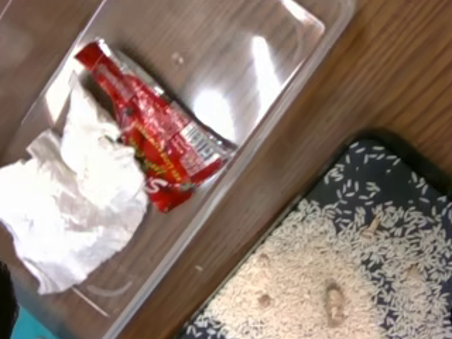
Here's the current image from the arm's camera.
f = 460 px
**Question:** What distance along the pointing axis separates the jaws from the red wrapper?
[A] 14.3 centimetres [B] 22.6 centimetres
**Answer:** [B] 22.6 centimetres

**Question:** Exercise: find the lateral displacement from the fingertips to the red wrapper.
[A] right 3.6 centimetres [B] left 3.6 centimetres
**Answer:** [B] left 3.6 centimetres

